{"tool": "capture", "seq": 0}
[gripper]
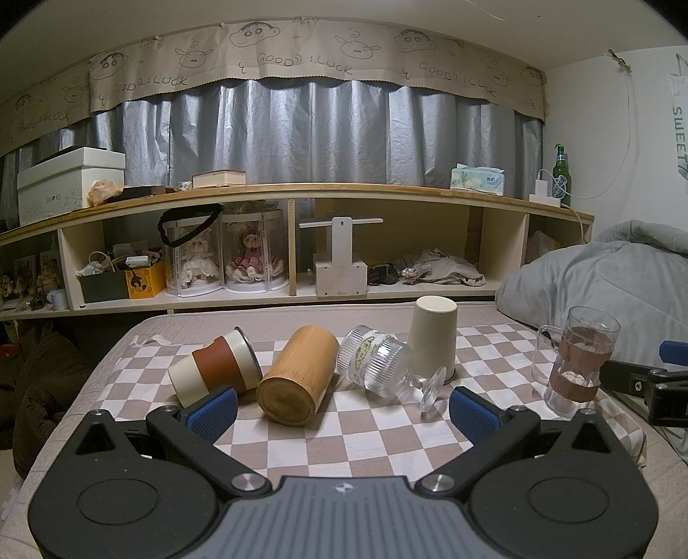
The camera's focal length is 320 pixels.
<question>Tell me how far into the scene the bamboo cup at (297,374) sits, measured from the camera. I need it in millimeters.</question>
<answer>321 mm.</answer>
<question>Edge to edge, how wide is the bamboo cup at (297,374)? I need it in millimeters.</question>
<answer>65 mm.</answer>
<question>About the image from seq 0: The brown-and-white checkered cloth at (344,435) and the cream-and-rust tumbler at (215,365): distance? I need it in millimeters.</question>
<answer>162 mm.</answer>
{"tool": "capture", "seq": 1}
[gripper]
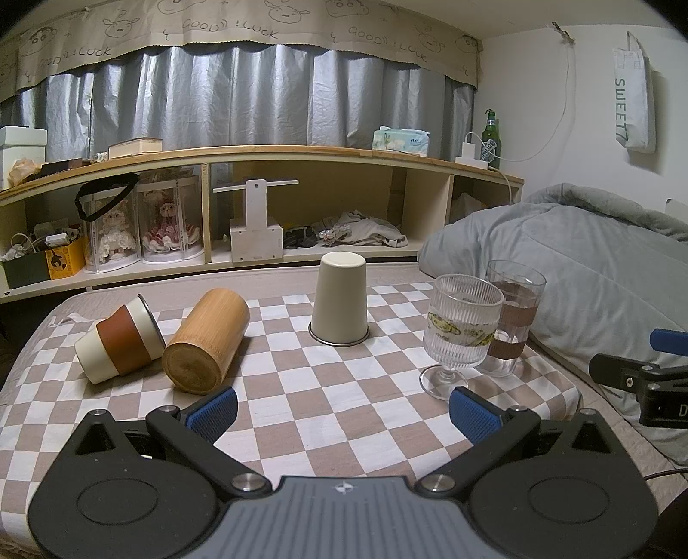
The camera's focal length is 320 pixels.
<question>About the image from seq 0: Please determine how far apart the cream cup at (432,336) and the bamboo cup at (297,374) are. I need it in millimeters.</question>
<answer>175 mm.</answer>
